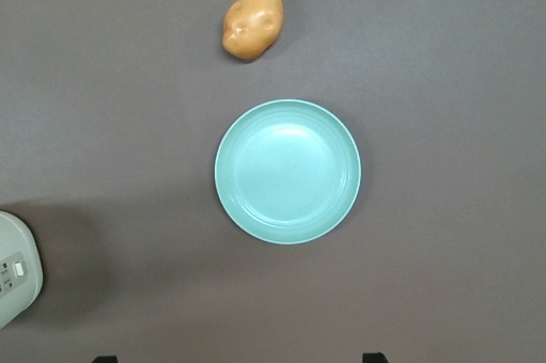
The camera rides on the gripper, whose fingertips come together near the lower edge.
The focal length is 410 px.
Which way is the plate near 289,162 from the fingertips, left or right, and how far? 3.3 cm right
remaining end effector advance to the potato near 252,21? 36.9 cm
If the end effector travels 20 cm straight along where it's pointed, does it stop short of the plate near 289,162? yep
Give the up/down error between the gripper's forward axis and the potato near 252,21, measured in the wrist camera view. 23.3 cm up
